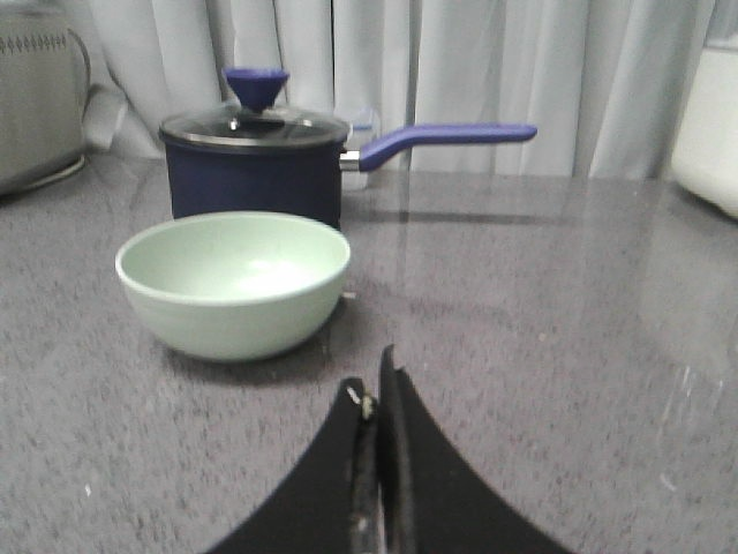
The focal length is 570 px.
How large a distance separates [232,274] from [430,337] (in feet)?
0.476

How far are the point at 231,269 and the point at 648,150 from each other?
57.3cm

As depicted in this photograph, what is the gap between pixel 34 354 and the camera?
332 mm

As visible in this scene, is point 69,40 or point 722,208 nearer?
point 722,208

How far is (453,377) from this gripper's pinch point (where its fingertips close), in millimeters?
214

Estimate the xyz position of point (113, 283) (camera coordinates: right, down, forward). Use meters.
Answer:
(-0.185, 0.015, 0.421)

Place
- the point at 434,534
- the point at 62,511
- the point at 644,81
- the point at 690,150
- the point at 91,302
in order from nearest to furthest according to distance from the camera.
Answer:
the point at 434,534 → the point at 62,511 → the point at 91,302 → the point at 690,150 → the point at 644,81

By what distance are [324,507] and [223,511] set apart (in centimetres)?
18.6

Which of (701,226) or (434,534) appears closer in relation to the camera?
(434,534)

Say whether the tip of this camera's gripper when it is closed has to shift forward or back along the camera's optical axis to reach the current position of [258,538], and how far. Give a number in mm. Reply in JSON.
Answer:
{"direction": "back", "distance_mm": 52}

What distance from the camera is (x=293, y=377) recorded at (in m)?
0.320

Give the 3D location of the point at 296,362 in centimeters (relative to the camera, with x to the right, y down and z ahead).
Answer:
(-4.0, 5.8, 33.3)

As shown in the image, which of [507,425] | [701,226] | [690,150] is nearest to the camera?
[507,425]

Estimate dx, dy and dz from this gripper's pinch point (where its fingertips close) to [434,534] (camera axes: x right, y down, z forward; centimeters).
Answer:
(0.5, -0.2, -5.3)

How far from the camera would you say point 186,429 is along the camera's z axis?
0.277m

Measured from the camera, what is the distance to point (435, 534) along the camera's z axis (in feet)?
0.209

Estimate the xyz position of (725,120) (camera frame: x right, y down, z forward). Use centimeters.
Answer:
(35.7, -14.1, 56.7)

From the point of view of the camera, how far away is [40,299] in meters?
0.392

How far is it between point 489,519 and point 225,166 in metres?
0.424

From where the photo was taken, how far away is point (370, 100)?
0.728 metres

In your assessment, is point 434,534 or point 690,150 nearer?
point 434,534

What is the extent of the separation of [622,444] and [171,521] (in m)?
0.207

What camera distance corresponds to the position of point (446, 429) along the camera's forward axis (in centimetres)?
28.2

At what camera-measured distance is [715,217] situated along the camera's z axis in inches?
23.75

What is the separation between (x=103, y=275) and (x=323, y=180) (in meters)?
0.190

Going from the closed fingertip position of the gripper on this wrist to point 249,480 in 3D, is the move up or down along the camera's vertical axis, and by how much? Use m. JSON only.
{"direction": "down", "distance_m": 0.063}

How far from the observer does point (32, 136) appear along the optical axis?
1.946ft
